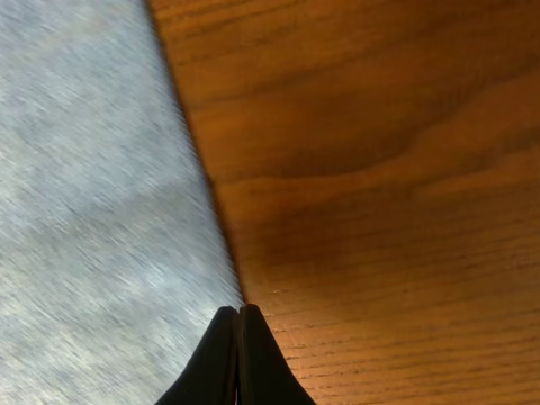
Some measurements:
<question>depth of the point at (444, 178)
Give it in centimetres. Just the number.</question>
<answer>13</answer>
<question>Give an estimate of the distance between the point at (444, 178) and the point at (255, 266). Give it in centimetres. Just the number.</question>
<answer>7</answer>
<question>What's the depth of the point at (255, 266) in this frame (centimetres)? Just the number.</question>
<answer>13</answer>
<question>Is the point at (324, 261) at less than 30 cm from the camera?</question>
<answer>Yes</answer>
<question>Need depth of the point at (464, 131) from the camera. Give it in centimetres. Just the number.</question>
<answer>13</answer>
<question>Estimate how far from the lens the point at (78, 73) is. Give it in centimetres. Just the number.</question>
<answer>14</answer>
